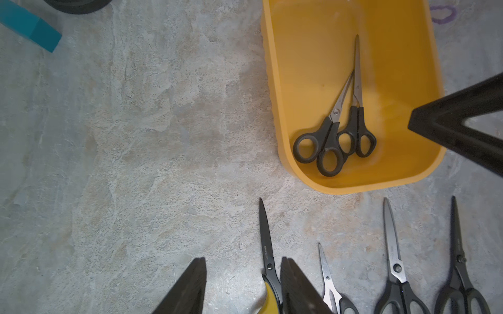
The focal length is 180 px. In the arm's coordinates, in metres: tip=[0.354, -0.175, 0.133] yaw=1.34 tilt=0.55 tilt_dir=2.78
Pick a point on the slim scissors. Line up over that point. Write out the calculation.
Slim scissors: at (336, 300)
Going straight down, the gripper lands at: (238, 215)
Error right in the picture ≈ 0.119 m
Error up in the picture ≈ -0.096 m
Picture right, in the arm's axes = (cos(yaw), sin(yaw)) = (cos(1.34), sin(1.34)) = (0.229, 0.973)
Picture up, in the arm's axes = (-sin(yaw), cos(yaw)) = (-0.973, 0.229)
Move = error right × picture right + error up × picture up = 0.119 × (0.229, 0.973) + (-0.096) × (-0.973, 0.229) = (0.121, 0.094) m
New position = tip + move = (0.354, -0.175) + (0.121, 0.094) = (0.475, -0.081) m
Distance to move = √(0.121² + 0.094²) = 0.153 m
Lined up before the move (within 0.02 m)? 0.153 ≥ 0.02, so no
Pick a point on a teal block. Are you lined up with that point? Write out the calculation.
Teal block: at (42, 37)
Going straight down, the gripper lands at: (238, 215)
Error right in the picture ≈ -0.221 m
Error up in the picture ≈ 0.193 m
Picture right, in the arm's axes = (cos(yaw), sin(yaw)) = (cos(1.34), sin(1.34)) = (0.229, 0.973)
Picture up, in the arm's axes = (-sin(yaw), cos(yaw)) = (-0.973, 0.229)
Move = error right × picture right + error up × picture up = -0.221 × (0.229, 0.973) + 0.193 × (-0.973, 0.229) = (-0.238, -0.171) m
New position = tip + move = (0.354, -0.175) + (-0.238, -0.171) = (0.116, -0.346) m
Distance to move = √((-0.238)² + (-0.171)²) = 0.293 m
Lined up (within 0.02 m)? 0.293 ≥ 0.02, so no
